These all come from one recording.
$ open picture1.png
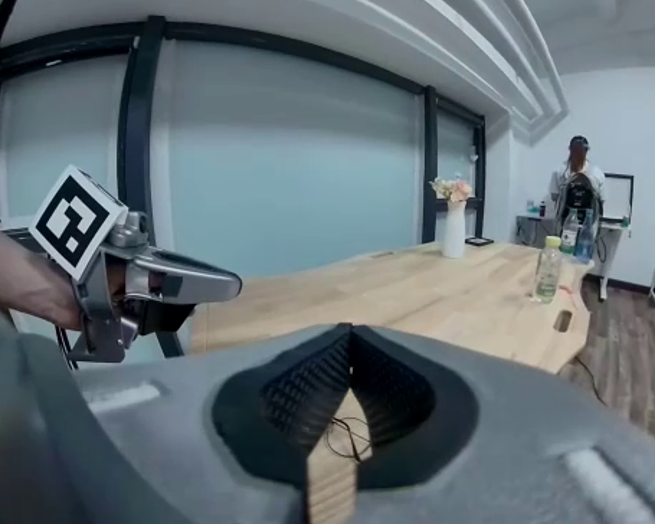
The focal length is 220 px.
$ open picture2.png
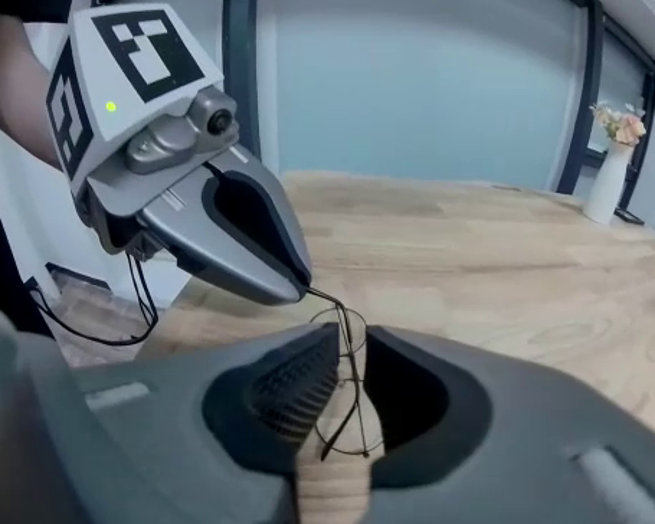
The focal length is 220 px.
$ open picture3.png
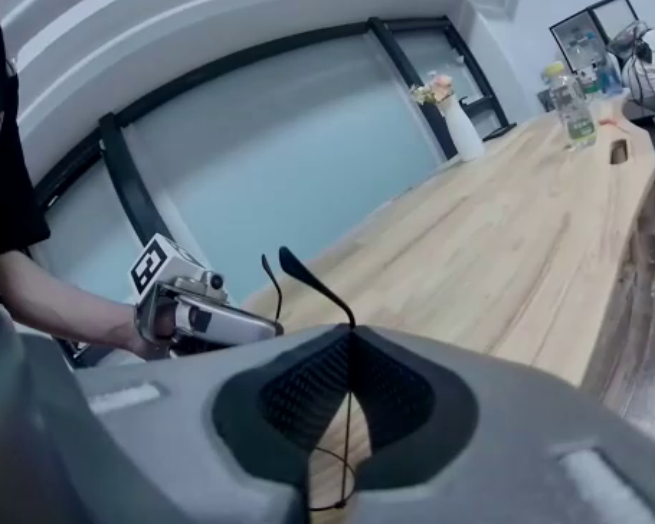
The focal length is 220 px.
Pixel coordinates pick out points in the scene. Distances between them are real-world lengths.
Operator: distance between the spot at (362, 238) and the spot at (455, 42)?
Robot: 243.8 cm
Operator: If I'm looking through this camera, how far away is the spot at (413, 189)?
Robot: Roughly 77.6 cm.
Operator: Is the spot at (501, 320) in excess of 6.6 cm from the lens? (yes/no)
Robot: Yes.
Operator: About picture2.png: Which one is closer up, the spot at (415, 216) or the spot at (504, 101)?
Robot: The spot at (415, 216), I think.
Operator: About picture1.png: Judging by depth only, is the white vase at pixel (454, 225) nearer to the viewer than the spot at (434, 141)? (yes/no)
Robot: Yes.
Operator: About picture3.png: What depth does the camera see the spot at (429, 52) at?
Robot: The camera is 123.9 cm from the spot at (429, 52).
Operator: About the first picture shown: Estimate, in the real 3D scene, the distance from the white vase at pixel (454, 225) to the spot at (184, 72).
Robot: I get 145.6 cm.
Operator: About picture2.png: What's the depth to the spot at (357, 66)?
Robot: 69.0 cm.
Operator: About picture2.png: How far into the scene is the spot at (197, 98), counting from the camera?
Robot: The spot at (197, 98) sits about 9.0 cm away.
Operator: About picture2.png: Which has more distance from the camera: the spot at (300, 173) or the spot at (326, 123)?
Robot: The spot at (326, 123), I'd say.
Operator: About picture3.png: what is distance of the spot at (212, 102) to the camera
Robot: It's roughly 93.3 cm from the lens.
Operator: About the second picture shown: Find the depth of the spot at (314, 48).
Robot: 65.2 cm, roughly.
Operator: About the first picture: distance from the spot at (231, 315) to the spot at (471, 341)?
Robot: roughly 52.9 cm
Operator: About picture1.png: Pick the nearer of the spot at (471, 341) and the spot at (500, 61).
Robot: The spot at (471, 341), by the look of it.
